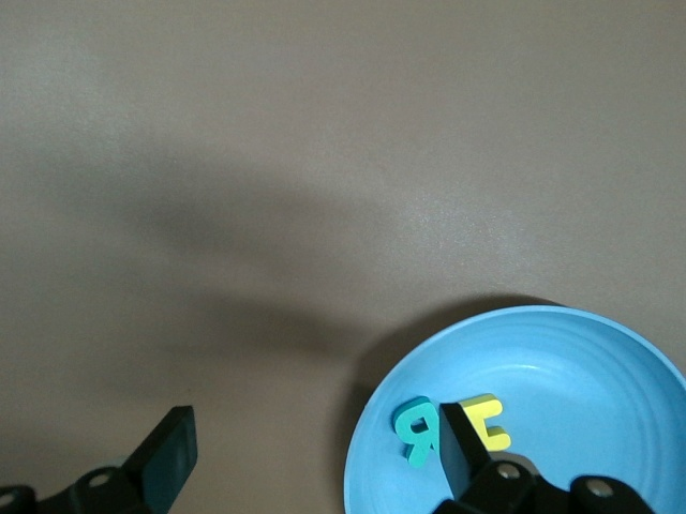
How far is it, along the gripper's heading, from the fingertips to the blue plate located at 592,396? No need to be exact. Approximately 7 cm.
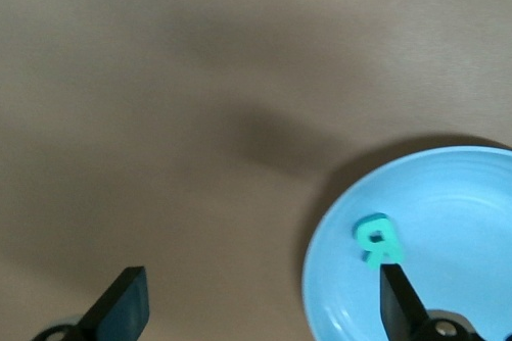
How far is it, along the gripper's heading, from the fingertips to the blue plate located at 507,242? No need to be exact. Approximately 9 cm.
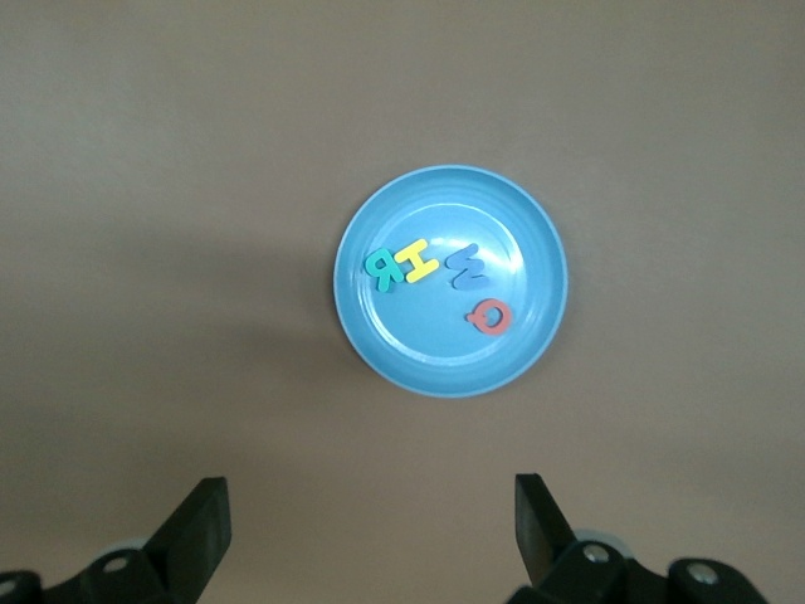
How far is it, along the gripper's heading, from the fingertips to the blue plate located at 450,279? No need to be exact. Approximately 27 cm.
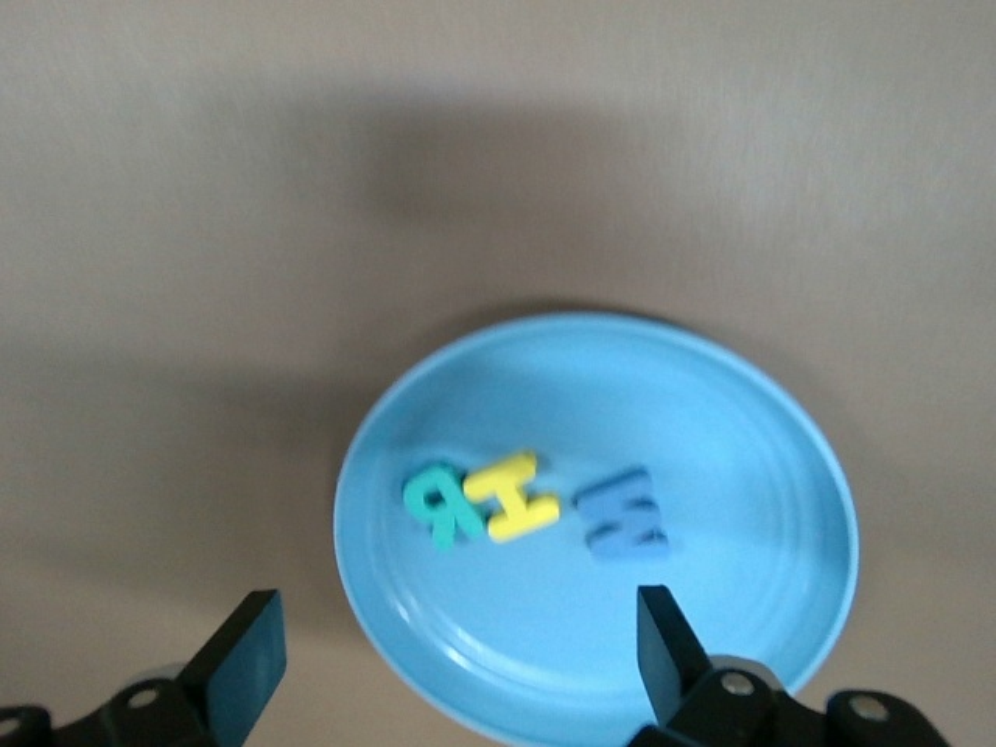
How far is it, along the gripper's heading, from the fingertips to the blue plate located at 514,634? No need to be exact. Approximately 9 cm.
